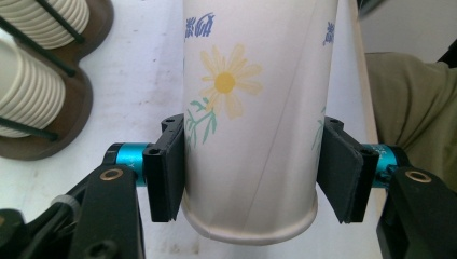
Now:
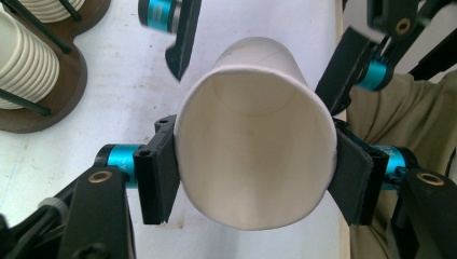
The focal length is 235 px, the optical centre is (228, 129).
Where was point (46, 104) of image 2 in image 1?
[53, 129]
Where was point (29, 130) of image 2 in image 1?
[38, 156]
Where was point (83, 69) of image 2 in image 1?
[88, 91]
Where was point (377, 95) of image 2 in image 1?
[407, 89]
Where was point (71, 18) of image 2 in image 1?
[75, 42]
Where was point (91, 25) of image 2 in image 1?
[94, 46]
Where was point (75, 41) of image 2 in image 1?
[80, 64]
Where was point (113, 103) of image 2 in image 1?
[119, 122]
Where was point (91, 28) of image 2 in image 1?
[95, 49]
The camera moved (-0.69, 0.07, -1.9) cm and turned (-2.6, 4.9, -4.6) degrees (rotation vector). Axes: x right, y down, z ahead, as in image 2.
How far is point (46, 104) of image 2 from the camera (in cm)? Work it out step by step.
In image 1: (53, 129)
Lens distortion: small
Corrected for the turn = (53, 129) rotated by (2.6, -4.9, 4.6) degrees = (20, 102)
Parallax in x = 20 - 46 = -26 px
Pixels from centre = 20 - 228 = -208 px
Depth = (focal length * move right - pixels from centre * move ahead) / parallax = (235 * (-0.69) - (-208) * (-1.9)) / (-26) = (-162.15 - 395.2) / (-26) = -557.35 / (-26) = 21.4 cm
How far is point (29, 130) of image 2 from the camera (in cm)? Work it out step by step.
In image 1: (38, 156)
Lens distortion: small
Corrected for the turn = (38, 156) rotated by (2.6, -4.9, 4.6) degrees = (2, 130)
Parallax in x = 2 - 29 = -27 px
Pixels from centre = 2 - 228 = -226 px
Depth = (focal length * move right - pixels from centre * move ahead) / parallax = (235 * (-0.69) - (-226) * (-1.9)) / (-27) = (-162.15 - 429.4) / (-27) = -591.55 / (-27) = 21.9 cm
